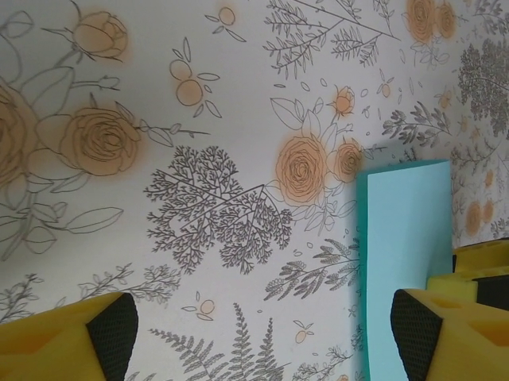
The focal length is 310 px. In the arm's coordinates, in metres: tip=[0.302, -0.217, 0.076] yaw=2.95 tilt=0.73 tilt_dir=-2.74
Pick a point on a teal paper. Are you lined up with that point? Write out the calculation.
Teal paper: pixel (403, 198)
Going straight down, the gripper lands at: (183, 259)
Gap right in the image ≈ 0.157 m
Gap up in the image ≈ 0.019 m
Image right, in the arm's axes = (cos(yaw), sin(yaw)) = (cos(2.95), sin(2.95)) = (-0.982, 0.190)
Image up, in the arm's axes = (-sin(yaw), cos(yaw)) = (-0.190, -0.982)
Move = gap right * image right + gap up * image up = 0.157 * (-0.982, 0.190) + 0.019 * (-0.190, -0.982) = (-0.158, 0.011) m
Target = tip + move = (0.302, -0.217) + (-0.158, 0.011) = (0.144, -0.206) m
Length of the move = sqrt((-0.158)^2 + 0.011^2) = 0.158 m
Lined up (within 0.02 m)? 0.158 >= 0.02, so no
